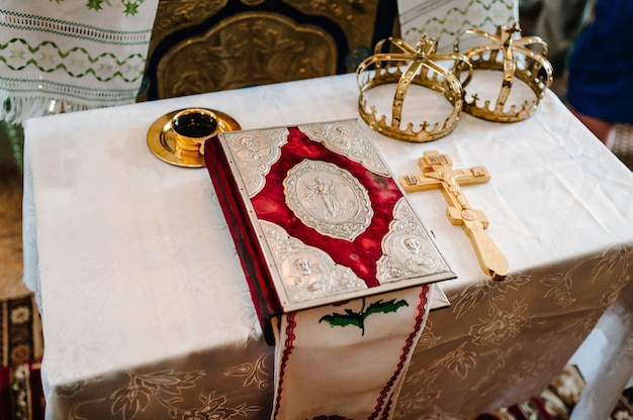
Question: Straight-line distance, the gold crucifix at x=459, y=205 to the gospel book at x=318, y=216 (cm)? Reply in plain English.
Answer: Around 26 cm, point to point.

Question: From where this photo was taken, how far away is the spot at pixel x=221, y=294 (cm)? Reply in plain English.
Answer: Its depth is about 127 cm.

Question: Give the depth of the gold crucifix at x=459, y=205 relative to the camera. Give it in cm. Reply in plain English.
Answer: 141 cm.

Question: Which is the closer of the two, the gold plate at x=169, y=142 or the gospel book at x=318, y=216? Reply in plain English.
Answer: Should be the gospel book.

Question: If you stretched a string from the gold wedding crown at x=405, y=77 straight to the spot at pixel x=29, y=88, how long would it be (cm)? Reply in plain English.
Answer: About 67 cm, straight-line.

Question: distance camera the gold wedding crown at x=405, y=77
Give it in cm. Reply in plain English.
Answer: It's about 148 cm away.

